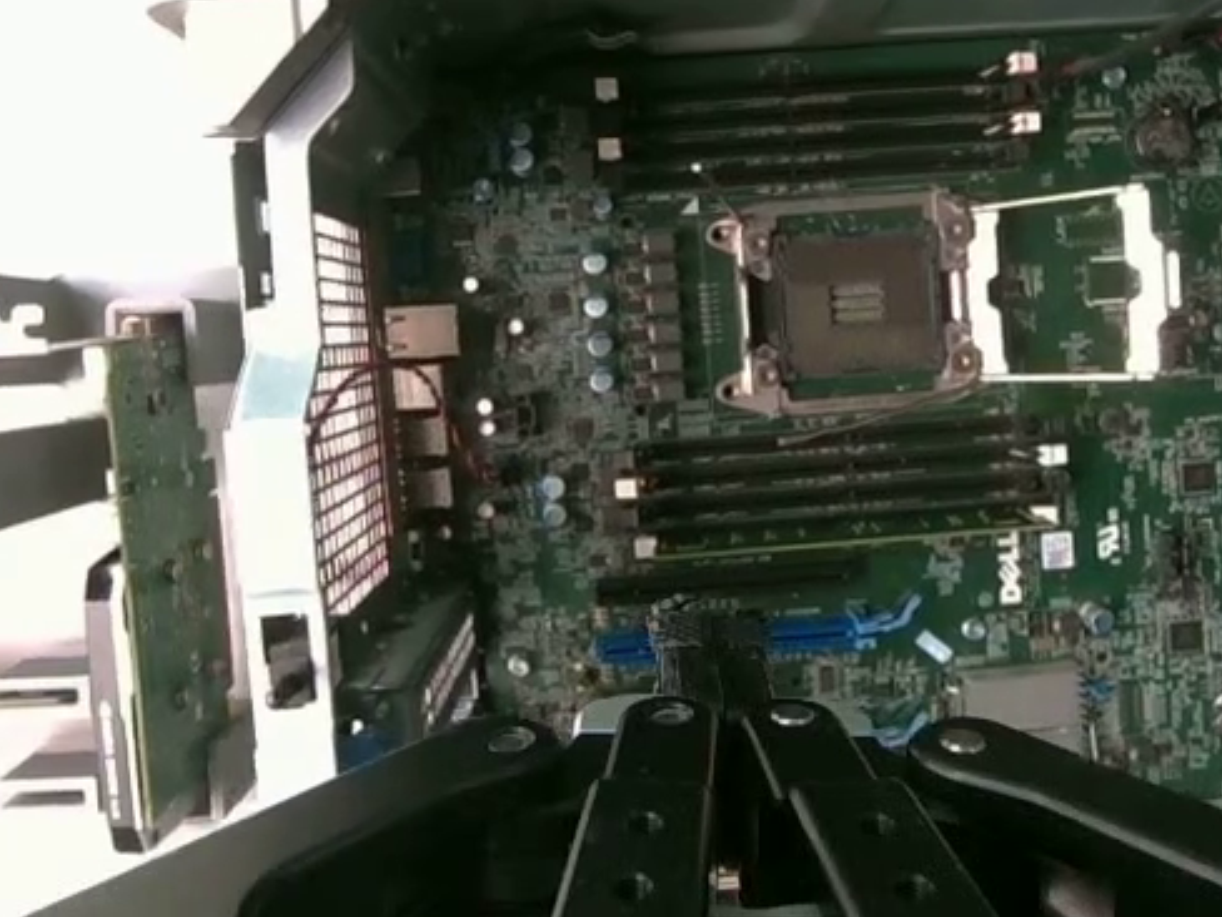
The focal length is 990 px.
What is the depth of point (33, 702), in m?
0.34
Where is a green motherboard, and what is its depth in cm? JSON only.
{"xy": [727, 274], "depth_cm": 35.1}
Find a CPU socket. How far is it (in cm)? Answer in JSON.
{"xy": [850, 281], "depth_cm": 35.1}
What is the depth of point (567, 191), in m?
0.35
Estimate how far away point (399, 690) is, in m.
0.25
